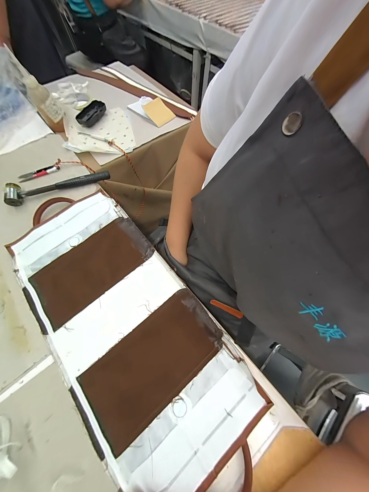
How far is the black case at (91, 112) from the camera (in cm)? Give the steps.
Edge pixels: (80, 124), (103, 102)
Actual size parallel to the image plane ≈ 10.8 cm
Size in pixels = √((103 − 80)² + (124 − 102)²) = 32 px
Focal length ≈ 160 px
Distance = focal length × actual size / size in pixels = 160 × 10.8 / 32 = 54.0 cm
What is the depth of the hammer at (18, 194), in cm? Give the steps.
Edge pixels: (4, 192), (109, 179)
Actual size parallel to the image plane ≈ 27.0 cm
Size in pixels = √((109 − 4)² + (192 − 179)²) = 106 px
Distance = focal length × actual size / size in pixels = 160 × 27.0 / 106 = 40.8 cm
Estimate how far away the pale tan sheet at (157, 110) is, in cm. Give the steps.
Edge pixels: (149, 101), (168, 122)
Actual size parallel to the image plane ≈ 9.8 cm
Size in pixels = √((168 − 149)² + (122 − 101)²) = 28 px
Distance = focal length × actual size / size in pixels = 160 × 9.8 / 28 = 56.0 cm
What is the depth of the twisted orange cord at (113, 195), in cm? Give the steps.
Edge pixels: (63, 161), (138, 217)
Actual size parallel to the image plane ≈ 33.8 cm
Size in pixels = √((138 − 63)² + (217 − 161)²) = 94 px
Distance = focal length × actual size / size in pixels = 160 × 33.8 / 94 = 57.5 cm
